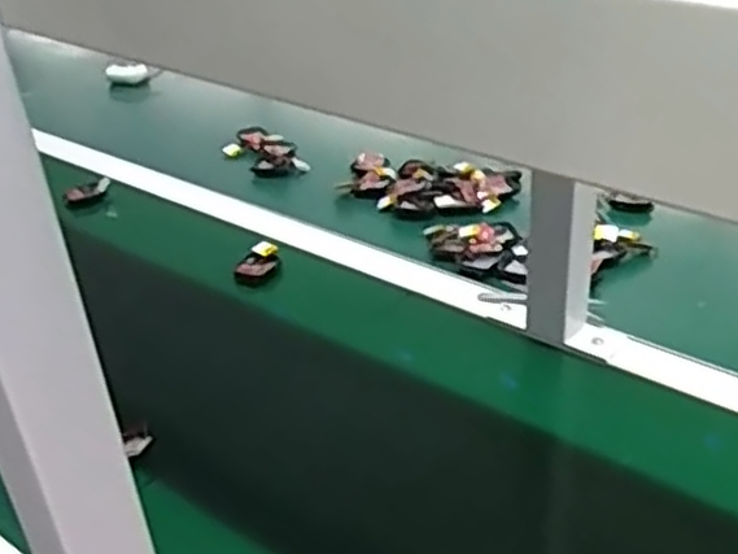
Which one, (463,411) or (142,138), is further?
(142,138)

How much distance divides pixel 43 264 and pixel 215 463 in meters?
0.44

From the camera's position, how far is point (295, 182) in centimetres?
105.8

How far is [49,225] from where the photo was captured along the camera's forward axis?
1.112 ft

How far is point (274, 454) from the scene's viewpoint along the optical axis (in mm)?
759

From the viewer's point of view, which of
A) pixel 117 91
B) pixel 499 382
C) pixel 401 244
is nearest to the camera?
pixel 499 382

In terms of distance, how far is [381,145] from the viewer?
1.05 metres

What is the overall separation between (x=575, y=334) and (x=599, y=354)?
0.03 metres

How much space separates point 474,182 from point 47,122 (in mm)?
727

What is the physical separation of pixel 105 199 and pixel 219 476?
0.41m

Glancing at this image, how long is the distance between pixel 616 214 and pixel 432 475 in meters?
0.37

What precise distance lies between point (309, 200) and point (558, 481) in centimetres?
45.6

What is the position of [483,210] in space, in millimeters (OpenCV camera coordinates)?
(121, -70, 950)

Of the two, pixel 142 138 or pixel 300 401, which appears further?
pixel 142 138

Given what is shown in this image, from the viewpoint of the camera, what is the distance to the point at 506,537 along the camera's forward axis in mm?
758

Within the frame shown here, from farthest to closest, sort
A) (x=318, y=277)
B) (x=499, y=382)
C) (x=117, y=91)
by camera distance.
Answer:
1. (x=117, y=91)
2. (x=318, y=277)
3. (x=499, y=382)

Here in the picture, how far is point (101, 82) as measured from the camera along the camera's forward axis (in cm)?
134.7

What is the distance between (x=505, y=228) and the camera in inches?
35.62

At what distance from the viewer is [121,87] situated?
136.4 centimetres

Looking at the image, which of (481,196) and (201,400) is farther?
(481,196)

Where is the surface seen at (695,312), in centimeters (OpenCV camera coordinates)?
(28.8, 3.1, 77.2)

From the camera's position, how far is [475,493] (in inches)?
29.46

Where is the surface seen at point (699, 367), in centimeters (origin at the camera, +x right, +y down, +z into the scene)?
(26.7, 7.3, 70.5)
